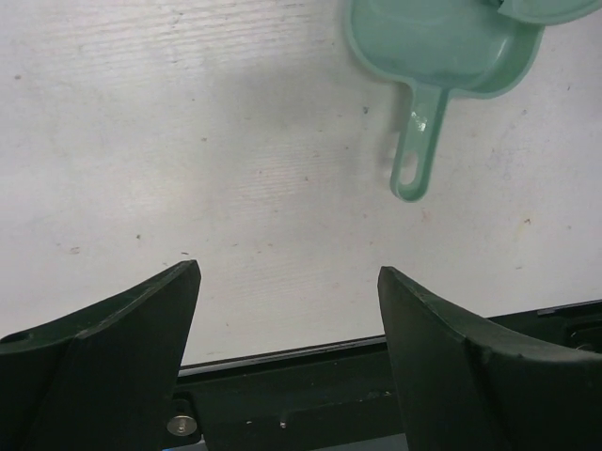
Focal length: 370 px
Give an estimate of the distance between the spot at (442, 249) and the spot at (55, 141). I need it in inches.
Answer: about 12.9 inches
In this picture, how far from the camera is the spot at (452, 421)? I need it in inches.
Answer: about 3.1 inches
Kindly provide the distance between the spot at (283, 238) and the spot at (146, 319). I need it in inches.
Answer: about 8.5 inches
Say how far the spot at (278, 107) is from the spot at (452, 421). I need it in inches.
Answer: about 9.4 inches
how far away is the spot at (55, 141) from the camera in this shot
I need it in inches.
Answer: about 10.3 inches
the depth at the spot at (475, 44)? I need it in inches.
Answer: about 10.6 inches
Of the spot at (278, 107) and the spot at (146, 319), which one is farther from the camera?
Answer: the spot at (278, 107)
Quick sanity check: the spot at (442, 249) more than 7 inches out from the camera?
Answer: yes
